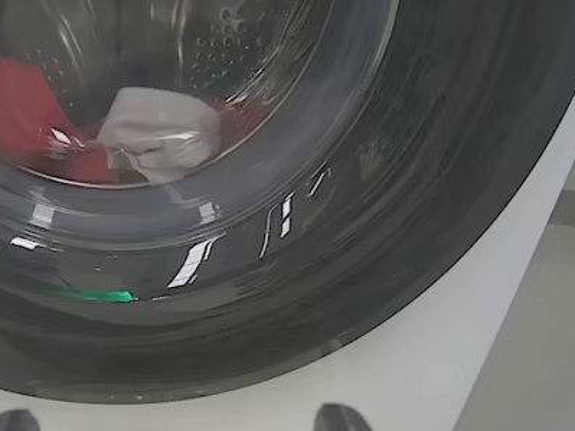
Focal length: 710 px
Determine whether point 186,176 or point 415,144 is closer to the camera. point 415,144
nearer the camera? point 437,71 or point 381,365 point 437,71
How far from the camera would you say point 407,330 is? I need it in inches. around 20.0 inches
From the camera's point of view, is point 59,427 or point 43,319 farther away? point 59,427
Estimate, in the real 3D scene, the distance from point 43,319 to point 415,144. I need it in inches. around 9.1 inches
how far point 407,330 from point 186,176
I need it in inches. around 7.4 inches
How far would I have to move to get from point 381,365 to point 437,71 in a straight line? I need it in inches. around 9.0 inches
